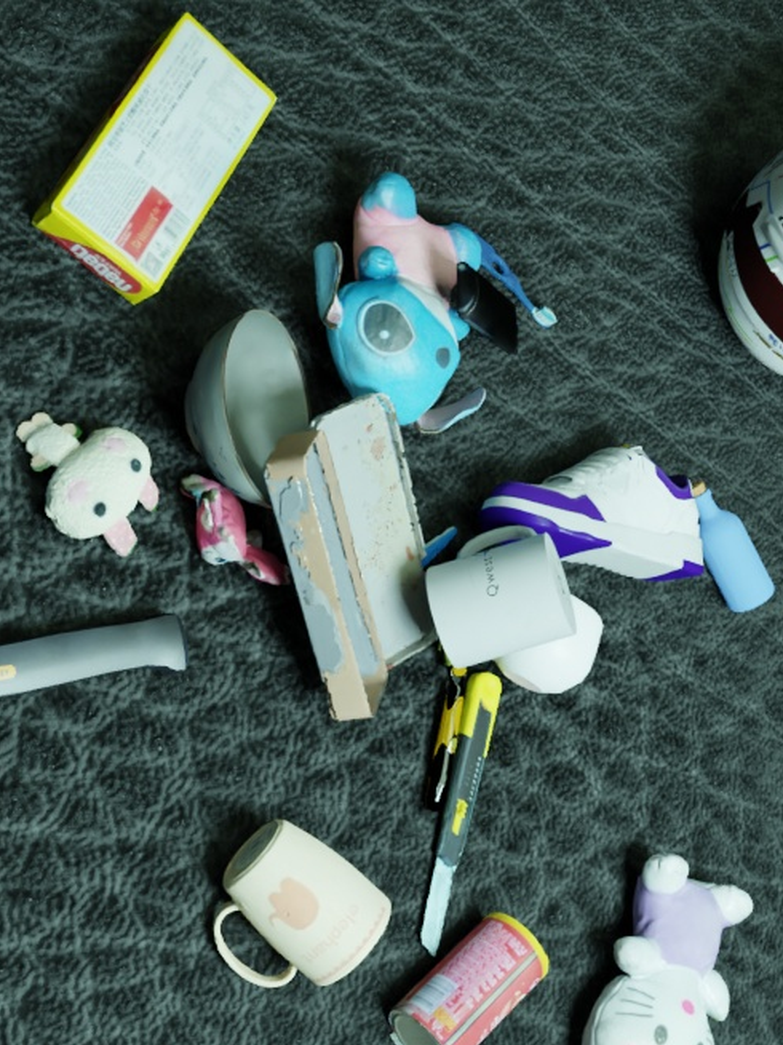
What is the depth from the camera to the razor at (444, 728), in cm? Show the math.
Edges: (460, 667), (431, 807)
Actual size across the view ≈ 11.6 cm
Size in pixels = √((460 - 431)² + (807 - 667)²) = 143 px
Focal length ≈ 1470 px
Distance from the camera = focal length × actual size / size in pixels = 1470 × 11.6 / 143 = 119.2 cm
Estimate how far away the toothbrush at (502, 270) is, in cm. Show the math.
Edges: (447, 228), (557, 319)
Actual size across the view ≈ 12.5 cm
Size in pixels = √((557 - 447)² + (319 - 228)²) = 143 px
Distance from the camera = focal length × actual size / size in pixels = 1470 × 12.5 / 143 = 128.5 cm
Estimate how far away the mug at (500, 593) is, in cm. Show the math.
Edges: (433, 622), (567, 581)
Actual size across the view ≈ 11.1 cm
Size in pixels = √((567 - 433)² + (622 - 581)²) = 140 px
Distance from the camera = focal length × actual size / size in pixels = 1470 × 11.1 / 140 = 116.5 cm
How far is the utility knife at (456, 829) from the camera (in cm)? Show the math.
Edges: (488, 669), (424, 948)
Actual size across the view ≈ 23.4 cm
Size in pixels = √((488 - 424)² + (948 - 669)²) = 286 px
Distance from the camera = focal length × actual size / size in pixels = 1470 × 23.4 / 286 = 120.3 cm
